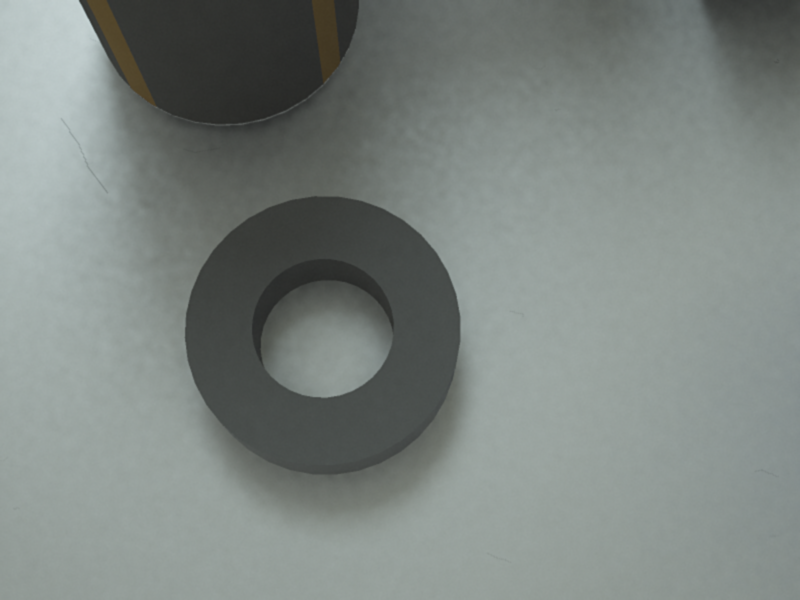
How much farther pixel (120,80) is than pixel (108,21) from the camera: 4.9 cm.
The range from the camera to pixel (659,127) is 32.1 cm.
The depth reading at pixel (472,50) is 32.6 cm.
